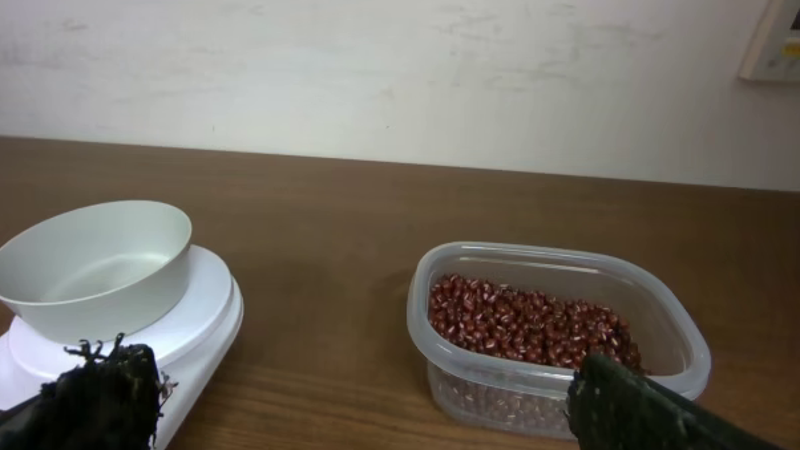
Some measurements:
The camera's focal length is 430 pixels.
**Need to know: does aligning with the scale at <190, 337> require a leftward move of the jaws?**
yep

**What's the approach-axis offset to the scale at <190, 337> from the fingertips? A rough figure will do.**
0.15 meters

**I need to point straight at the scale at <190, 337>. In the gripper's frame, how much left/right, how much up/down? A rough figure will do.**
0.12 meters left, 0.12 meters down

